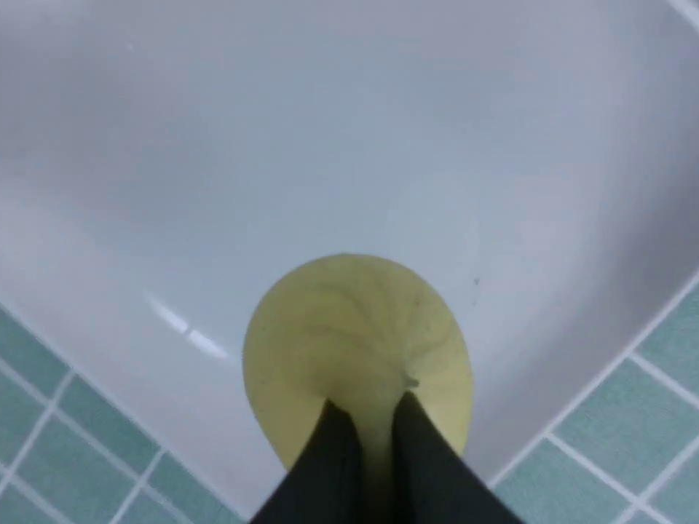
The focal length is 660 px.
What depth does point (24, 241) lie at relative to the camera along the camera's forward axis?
10.62 inches

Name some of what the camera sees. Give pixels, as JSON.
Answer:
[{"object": "pleated yellow bun", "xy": [358, 327]}]

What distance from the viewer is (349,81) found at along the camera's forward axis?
23.9 cm

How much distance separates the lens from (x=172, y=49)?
0.832 ft

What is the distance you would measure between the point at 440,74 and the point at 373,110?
0.085 feet

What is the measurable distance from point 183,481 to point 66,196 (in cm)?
12.8

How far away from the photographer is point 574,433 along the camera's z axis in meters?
0.241

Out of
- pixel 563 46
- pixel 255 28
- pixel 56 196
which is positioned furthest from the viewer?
pixel 56 196

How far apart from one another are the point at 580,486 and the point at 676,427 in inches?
1.56

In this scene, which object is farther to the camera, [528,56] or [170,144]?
[170,144]

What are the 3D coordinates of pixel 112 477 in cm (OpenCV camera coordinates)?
(-10.3, 9.4, 28.6)

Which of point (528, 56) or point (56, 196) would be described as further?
point (56, 196)

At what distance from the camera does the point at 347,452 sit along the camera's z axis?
9.2cm

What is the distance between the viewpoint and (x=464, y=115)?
0.756 feet

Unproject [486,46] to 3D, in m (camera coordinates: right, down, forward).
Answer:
(0.046, -0.073, 0.225)

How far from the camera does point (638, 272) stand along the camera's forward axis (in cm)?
23.1

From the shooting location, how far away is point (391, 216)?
0.784ft

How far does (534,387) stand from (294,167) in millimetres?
117
